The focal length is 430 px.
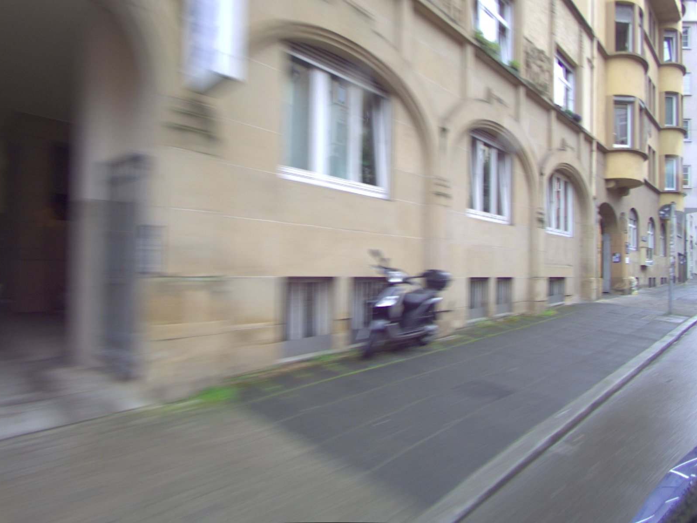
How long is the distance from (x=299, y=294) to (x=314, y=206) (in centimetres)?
108

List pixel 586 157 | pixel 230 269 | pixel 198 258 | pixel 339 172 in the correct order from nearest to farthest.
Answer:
pixel 198 258
pixel 230 269
pixel 339 172
pixel 586 157

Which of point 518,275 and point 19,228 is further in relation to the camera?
point 518,275

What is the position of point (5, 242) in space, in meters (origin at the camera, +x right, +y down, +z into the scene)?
(-7.41, -0.40, 9.13)

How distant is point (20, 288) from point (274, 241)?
606 cm

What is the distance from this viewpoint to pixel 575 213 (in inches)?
515

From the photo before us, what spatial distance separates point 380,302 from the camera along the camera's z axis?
18.9 ft

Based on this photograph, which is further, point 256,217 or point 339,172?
point 339,172

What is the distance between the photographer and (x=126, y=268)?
14.0 feet

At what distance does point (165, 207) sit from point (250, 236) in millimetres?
1002

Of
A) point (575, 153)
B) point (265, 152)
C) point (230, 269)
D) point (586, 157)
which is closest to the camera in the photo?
point (230, 269)

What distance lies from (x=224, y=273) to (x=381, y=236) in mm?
2628

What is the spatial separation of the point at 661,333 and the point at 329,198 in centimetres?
715

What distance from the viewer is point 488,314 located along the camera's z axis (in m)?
8.93

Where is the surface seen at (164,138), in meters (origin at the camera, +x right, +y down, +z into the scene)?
(-1.70, -1.08, 3.92)

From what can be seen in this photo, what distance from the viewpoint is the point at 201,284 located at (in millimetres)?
4095

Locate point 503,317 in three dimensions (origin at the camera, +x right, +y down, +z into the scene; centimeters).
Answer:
(325, 113, 918)

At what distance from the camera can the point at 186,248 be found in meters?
4.01

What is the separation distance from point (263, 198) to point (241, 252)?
67 cm

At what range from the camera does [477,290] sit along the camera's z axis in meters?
9.05

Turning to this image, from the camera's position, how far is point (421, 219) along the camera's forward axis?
7100 mm

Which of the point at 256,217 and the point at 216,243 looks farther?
the point at 256,217

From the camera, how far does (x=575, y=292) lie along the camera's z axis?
503 inches
